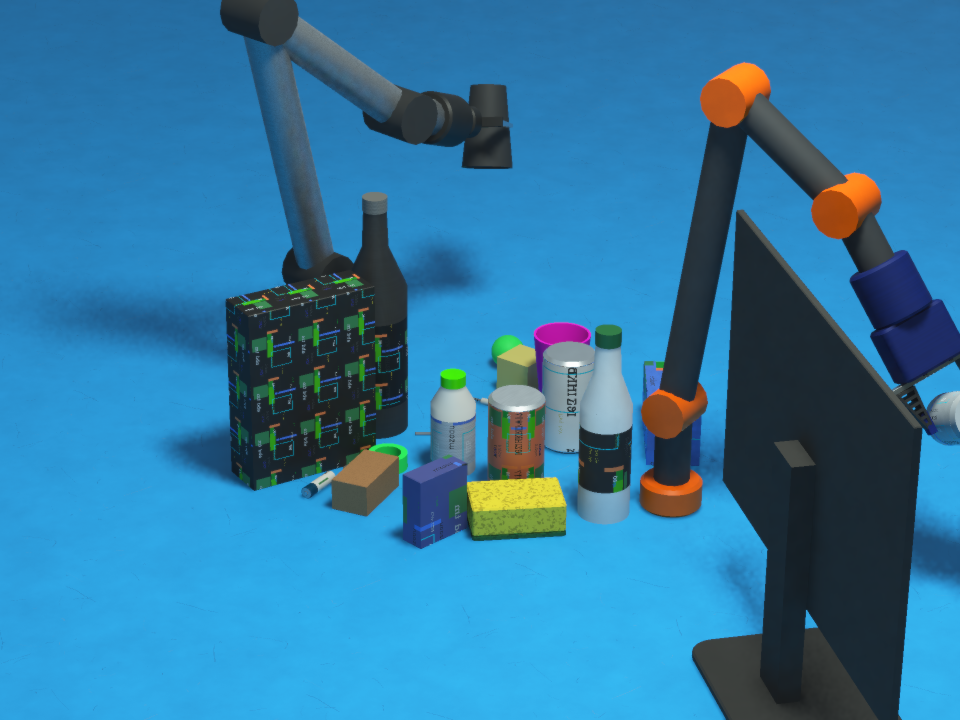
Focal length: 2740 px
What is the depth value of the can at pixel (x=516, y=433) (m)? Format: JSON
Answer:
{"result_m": 3.14}
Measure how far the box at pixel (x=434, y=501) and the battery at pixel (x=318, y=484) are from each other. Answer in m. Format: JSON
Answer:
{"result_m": 0.18}
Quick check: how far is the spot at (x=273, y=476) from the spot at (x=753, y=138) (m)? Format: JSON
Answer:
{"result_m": 0.71}
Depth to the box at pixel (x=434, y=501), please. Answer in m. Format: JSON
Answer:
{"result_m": 3.07}
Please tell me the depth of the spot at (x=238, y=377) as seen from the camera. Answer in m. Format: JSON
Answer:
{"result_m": 3.16}
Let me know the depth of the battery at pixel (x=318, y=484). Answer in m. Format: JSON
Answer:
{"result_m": 3.19}
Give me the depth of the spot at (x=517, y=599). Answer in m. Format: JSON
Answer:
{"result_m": 2.98}
